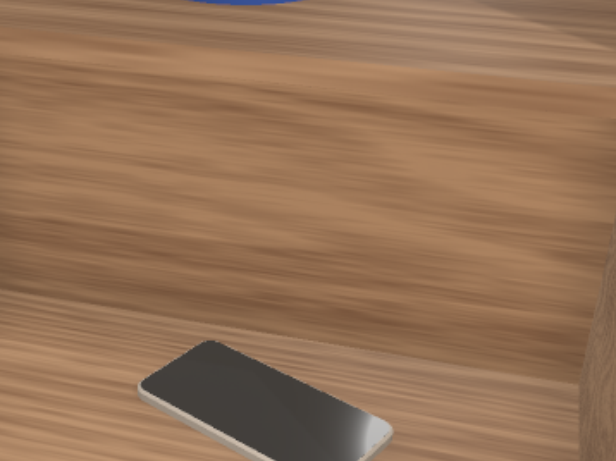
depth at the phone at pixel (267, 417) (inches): 21.4
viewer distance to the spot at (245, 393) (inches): 22.2
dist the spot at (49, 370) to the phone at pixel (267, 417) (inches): 5.9
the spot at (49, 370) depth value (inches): 23.2
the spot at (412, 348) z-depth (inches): 24.2
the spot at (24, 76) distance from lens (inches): 23.4
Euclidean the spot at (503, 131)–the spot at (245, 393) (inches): 8.4
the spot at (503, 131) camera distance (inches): 21.1
